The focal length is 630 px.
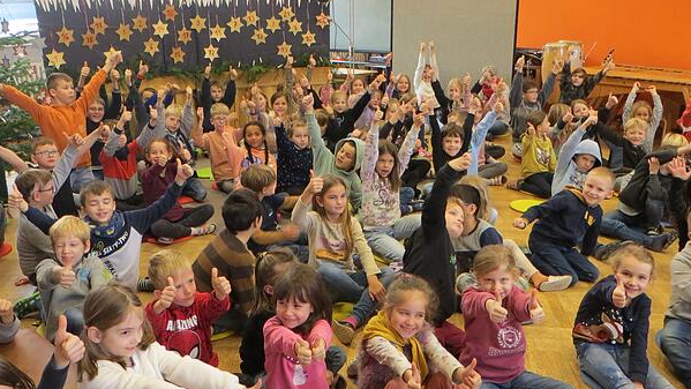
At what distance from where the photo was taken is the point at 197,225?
4458mm

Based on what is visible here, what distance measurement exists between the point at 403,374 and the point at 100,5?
209 inches

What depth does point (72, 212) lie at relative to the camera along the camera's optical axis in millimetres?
3977

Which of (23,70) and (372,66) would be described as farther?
(372,66)

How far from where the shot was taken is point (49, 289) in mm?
2657

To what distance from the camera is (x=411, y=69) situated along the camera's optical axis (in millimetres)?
7854

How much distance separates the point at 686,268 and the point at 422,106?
2.48 meters

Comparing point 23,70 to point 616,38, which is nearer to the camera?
point 23,70

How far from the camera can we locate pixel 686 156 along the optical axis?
14.0ft

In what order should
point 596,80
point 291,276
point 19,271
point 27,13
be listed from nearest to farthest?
point 291,276
point 19,271
point 596,80
point 27,13

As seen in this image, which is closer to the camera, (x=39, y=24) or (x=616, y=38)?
(x=39, y=24)

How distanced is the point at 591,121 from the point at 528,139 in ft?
4.09

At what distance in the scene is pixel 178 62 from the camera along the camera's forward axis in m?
6.50

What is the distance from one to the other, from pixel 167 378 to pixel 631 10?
7.91m

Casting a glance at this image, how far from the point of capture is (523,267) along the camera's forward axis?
3199 mm

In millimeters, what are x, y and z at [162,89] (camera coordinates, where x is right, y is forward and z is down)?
(-1815, 6285, -1037)

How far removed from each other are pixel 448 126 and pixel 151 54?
3.49m

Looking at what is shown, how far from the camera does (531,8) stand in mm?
9224

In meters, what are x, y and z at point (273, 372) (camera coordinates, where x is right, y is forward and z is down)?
(-0.24, 2.12, 0.60)

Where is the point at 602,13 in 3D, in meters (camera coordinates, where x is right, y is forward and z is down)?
(3.34, 8.34, -2.35)

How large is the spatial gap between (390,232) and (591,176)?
1.20 m

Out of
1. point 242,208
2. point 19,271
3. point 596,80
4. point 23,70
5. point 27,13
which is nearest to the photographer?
point 242,208

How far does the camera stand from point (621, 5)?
812 centimetres
